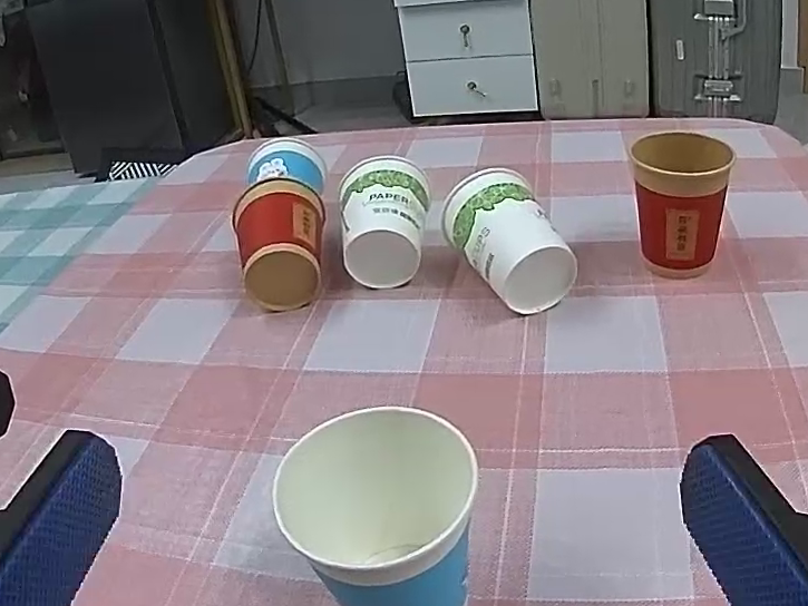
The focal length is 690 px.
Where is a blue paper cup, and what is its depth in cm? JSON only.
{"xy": [291, 159], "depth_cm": 57.6}
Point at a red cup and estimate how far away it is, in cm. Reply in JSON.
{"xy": [681, 204], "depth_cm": 41.6}
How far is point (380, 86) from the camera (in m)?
2.378
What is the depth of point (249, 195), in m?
0.517
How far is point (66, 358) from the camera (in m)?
0.472
